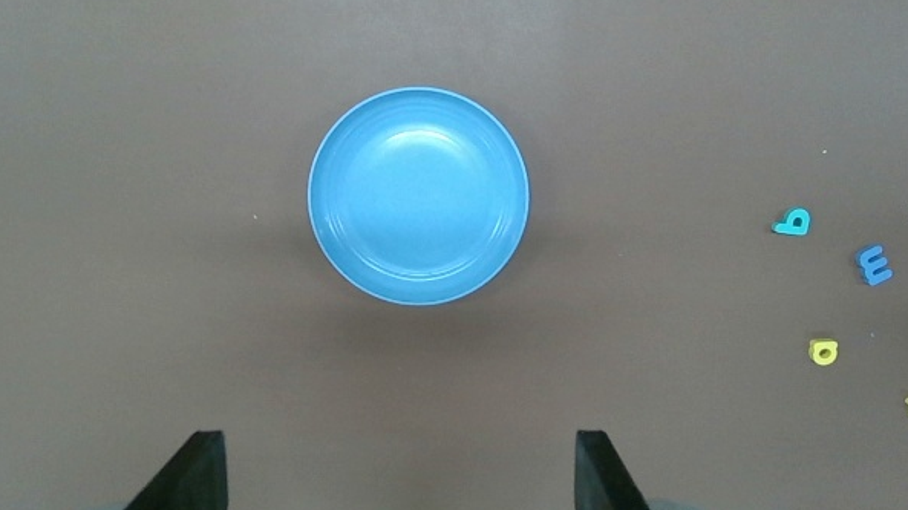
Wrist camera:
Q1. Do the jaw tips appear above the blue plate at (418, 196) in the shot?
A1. No.

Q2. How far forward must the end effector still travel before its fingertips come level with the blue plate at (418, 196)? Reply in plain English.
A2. The fingertips would come level with the blue plate after a forward move of 39.2 cm.

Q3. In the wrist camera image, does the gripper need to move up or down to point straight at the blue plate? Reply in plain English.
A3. In the wrist camera frame, the gripper points at the blue plate by going up.

